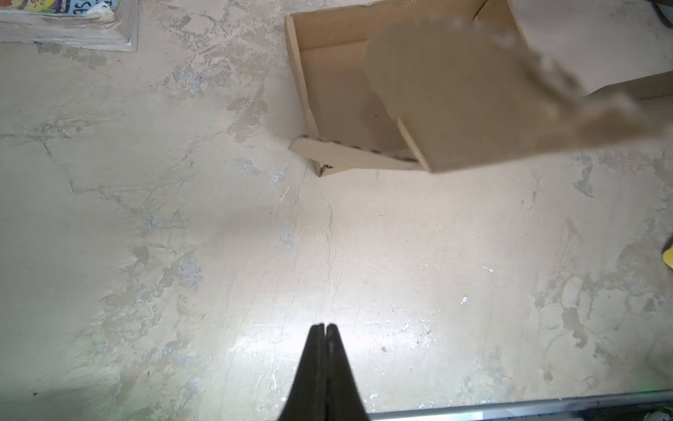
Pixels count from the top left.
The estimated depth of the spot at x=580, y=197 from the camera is 33 centimeters.
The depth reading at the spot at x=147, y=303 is 25 centimeters.
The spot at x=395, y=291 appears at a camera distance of 28 centimeters.
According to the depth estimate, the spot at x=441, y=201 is 30 centimeters from the camera.
